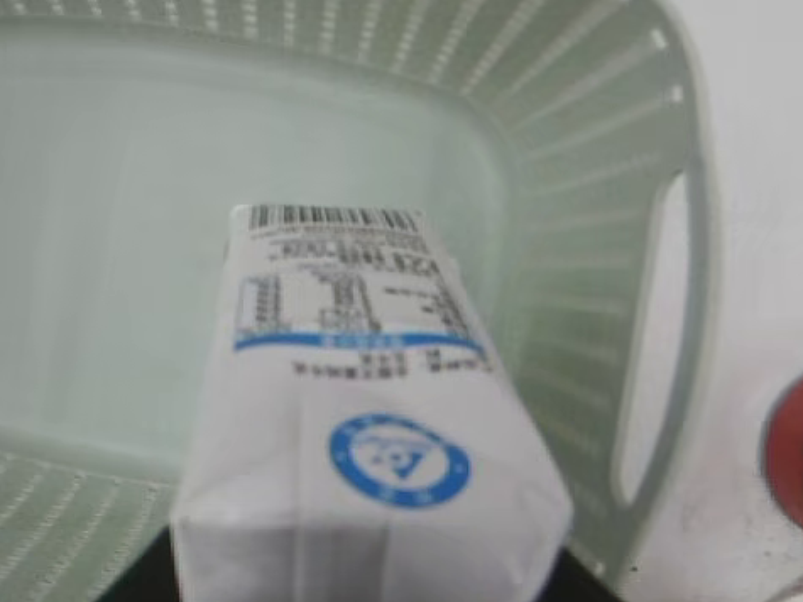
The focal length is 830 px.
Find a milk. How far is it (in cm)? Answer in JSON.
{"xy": [371, 516], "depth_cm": 6.6}
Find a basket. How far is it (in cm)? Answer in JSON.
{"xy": [41, 153], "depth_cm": 23.6}
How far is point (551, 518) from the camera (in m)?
0.070
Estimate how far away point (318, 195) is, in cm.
24.2
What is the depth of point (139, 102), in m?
0.236
